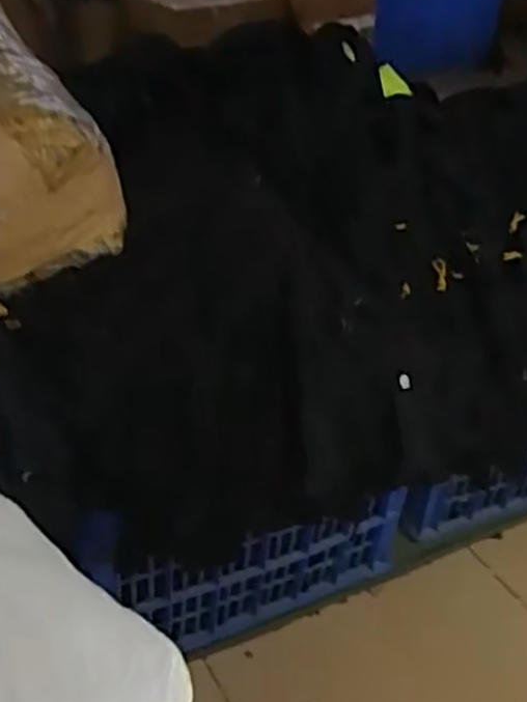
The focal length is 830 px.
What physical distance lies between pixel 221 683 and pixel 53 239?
885mm

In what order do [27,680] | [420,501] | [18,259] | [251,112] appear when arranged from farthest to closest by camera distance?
[420,501]
[251,112]
[18,259]
[27,680]

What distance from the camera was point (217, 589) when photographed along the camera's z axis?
141.2 centimetres

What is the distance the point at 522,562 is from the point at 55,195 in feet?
4.154

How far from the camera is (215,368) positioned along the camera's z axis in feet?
3.087

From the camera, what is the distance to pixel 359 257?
126.2 centimetres

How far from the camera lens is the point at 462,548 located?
174.2 cm

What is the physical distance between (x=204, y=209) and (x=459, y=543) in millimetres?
924

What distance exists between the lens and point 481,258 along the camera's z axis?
4.179 ft

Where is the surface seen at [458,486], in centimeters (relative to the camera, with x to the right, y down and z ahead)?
(38.9, 27.2, 168.8)

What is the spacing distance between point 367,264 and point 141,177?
0.389m

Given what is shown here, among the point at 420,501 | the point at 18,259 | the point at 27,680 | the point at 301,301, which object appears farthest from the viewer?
the point at 420,501

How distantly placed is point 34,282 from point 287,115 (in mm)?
519

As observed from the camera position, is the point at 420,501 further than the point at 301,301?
Yes

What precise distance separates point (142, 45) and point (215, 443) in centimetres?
80.2

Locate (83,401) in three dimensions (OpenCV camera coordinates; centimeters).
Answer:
(-20.5, 5.8, 93.5)

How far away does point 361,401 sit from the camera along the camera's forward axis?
1074mm

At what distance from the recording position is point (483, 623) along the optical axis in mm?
1605

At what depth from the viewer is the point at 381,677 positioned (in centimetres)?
149.6

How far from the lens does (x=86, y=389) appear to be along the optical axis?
0.932 meters

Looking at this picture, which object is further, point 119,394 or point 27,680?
point 119,394

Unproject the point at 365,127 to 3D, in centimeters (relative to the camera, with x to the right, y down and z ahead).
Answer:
(16.1, -35.4, 131.6)

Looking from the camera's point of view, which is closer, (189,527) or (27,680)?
(27,680)
